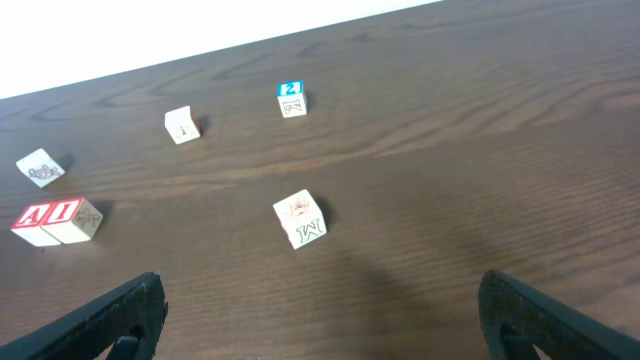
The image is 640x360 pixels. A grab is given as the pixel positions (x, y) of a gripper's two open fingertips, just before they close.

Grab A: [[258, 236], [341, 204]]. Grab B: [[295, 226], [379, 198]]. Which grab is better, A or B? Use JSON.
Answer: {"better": "A", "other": "finger_hits_object"}

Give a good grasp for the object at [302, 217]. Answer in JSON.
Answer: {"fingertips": [[273, 238], [329, 210]]}

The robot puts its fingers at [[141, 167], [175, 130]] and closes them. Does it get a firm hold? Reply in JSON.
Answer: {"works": false, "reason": "finger_hits_object"}

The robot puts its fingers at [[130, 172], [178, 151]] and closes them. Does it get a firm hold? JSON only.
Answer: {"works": false, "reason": "misses"}

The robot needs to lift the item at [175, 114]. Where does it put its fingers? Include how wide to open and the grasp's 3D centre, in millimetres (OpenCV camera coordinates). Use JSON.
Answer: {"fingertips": [[155, 137], [217, 122]], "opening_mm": 78, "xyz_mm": [-158, -59, 394]}

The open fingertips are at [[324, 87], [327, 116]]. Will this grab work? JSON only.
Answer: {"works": false, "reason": "misses"}

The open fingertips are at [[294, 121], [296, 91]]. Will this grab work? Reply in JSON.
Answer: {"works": true}

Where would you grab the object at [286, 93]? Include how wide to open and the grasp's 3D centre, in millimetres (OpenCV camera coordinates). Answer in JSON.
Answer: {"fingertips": [[274, 108], [315, 102]], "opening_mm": 50, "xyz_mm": [-27, -88, 390]}

